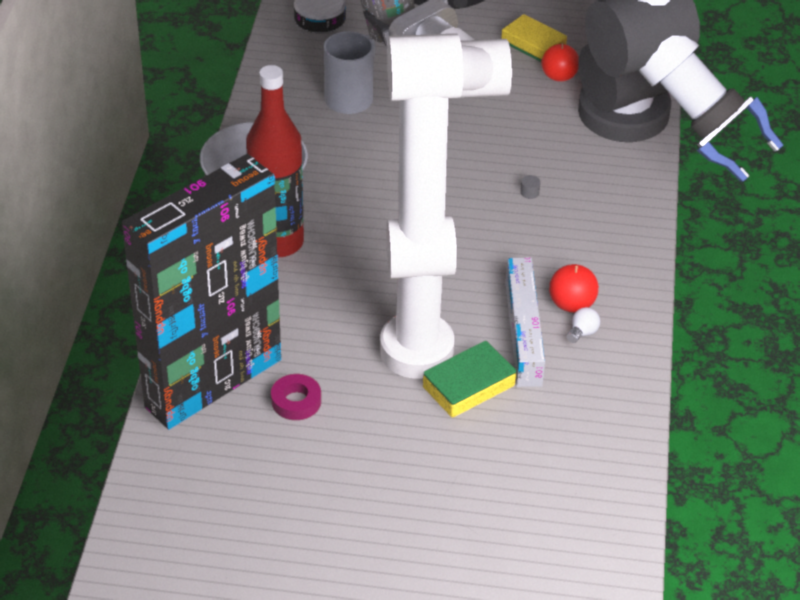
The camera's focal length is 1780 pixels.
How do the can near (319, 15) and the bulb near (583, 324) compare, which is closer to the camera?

the bulb

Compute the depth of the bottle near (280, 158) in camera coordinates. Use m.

2.40 meters

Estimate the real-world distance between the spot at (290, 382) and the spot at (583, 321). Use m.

0.41 meters

